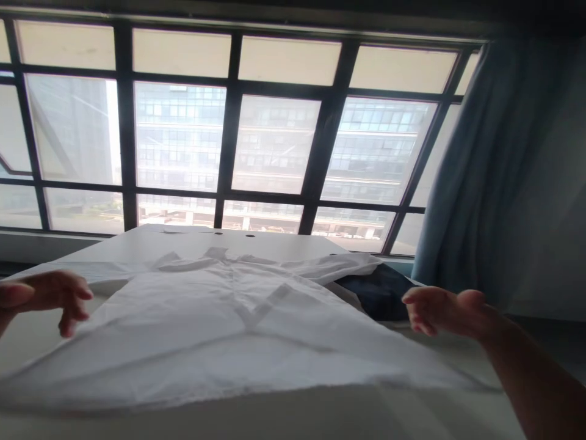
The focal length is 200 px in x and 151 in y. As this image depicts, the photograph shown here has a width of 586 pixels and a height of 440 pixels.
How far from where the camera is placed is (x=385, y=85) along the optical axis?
1.971m

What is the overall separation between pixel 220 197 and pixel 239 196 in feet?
0.556

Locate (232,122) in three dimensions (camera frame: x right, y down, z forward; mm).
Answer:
(-473, -1030, 1494)

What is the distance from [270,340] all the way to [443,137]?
2631mm

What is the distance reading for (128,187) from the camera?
143.4 cm

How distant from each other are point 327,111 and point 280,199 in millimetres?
1034

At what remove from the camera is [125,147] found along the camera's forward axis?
1.306 metres

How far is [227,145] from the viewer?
1.495m

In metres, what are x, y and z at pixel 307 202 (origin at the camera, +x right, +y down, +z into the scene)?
(0.108, -0.206, 1.801)

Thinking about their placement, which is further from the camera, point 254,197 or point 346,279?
point 254,197

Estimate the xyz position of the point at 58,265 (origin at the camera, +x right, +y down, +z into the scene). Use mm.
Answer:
(-738, 197, 438)

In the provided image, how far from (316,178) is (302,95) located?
0.875 meters

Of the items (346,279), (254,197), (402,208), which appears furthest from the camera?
(402,208)

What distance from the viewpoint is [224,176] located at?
153.7cm

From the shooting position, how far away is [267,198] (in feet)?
5.564

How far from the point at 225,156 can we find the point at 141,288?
150.4 cm

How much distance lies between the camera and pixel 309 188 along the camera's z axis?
1.830 metres

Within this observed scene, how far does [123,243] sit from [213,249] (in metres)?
0.464

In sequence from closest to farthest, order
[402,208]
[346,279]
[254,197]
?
[346,279]
[254,197]
[402,208]

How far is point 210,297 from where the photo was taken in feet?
0.868

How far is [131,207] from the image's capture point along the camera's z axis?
4.907 feet
